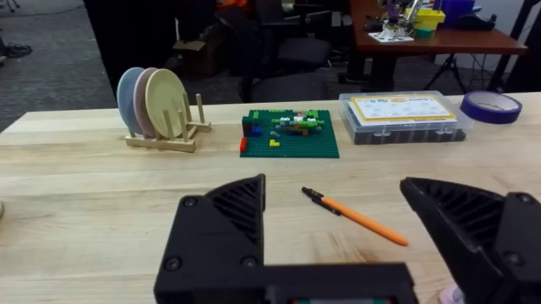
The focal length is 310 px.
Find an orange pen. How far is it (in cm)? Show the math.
Position in the image: (341, 210)
Edge pixels: (302, 191), (407, 243)
Size in pixels = sqrt((407 - 302)**2 + (243 - 191)**2) = 117 px
Real size ~ 13.8 cm
Depth = focal length * real size / size in pixels = 310 * 13.8 / 117 = 36.6 cm
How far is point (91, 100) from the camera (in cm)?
212.9
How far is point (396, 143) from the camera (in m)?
0.50
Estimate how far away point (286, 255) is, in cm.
34.0
